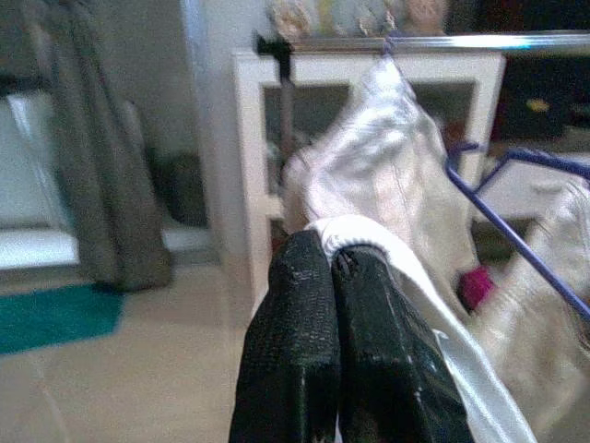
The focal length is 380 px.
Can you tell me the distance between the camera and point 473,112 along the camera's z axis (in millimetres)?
1060

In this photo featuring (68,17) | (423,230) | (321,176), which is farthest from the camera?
(68,17)

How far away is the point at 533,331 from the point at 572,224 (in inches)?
5.15

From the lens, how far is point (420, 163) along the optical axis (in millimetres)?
581

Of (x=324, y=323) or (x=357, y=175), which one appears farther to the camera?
(x=357, y=175)

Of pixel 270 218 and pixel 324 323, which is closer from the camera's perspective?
pixel 324 323

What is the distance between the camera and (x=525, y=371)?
0.445 m

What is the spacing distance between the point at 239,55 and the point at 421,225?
2.021 feet

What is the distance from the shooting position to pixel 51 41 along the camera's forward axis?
39.92 inches

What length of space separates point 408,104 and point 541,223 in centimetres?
20.7

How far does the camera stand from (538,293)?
0.429 metres

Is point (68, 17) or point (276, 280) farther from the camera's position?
point (68, 17)

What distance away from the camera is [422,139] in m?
0.579

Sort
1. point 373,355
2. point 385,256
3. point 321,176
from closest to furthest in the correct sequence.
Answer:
point 373,355, point 385,256, point 321,176

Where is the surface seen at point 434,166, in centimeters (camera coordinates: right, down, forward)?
(22.1, -9.3, 61.2)

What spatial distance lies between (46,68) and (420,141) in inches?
41.44

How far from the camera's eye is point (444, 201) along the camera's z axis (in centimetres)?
63.2

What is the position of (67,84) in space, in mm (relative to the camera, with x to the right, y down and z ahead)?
(-654, -395, 1065)

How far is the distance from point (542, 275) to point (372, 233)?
0.413 m

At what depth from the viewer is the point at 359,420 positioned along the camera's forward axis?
0.060 meters

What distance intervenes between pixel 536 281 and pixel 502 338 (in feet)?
0.259

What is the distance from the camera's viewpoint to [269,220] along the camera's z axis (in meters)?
1.094

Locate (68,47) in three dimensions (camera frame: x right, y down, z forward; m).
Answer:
(-0.631, -0.485, 1.032)
